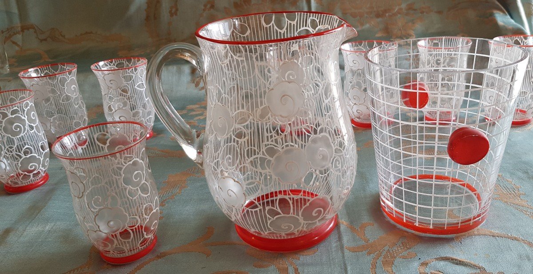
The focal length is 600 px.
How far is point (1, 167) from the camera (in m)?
0.708
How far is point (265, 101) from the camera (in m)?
0.514
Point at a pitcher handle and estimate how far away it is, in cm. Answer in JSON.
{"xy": [165, 104], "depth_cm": 57.0}
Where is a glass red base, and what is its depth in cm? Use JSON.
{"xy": [289, 241], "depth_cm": 57.1}
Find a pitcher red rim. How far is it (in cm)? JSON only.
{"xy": [272, 40], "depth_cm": 49.0}
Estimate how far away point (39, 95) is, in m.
0.808
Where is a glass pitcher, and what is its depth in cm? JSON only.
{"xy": [268, 124], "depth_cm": 52.1}
